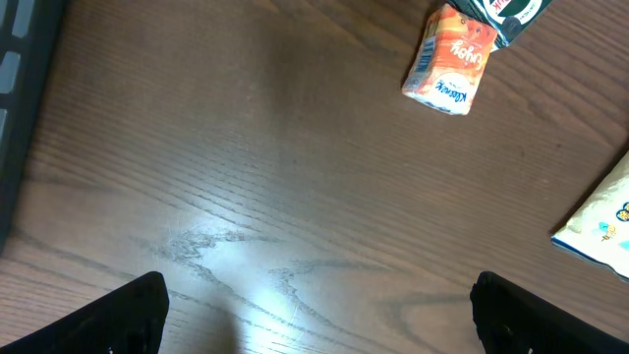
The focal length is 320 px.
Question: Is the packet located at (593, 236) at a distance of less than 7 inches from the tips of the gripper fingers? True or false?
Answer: False

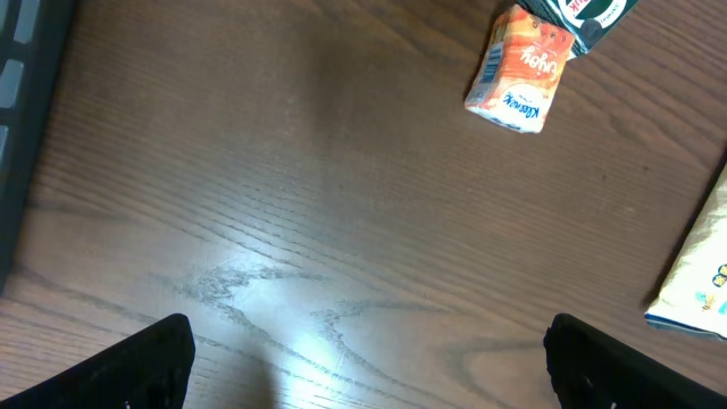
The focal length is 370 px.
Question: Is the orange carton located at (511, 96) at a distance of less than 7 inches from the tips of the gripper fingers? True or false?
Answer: False

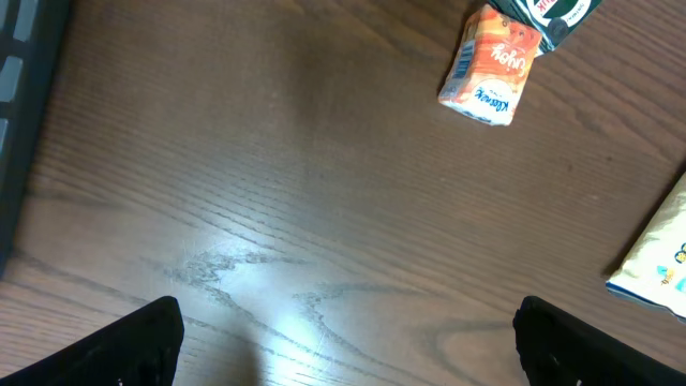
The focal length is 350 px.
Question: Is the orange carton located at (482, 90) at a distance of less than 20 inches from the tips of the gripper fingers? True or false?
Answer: True

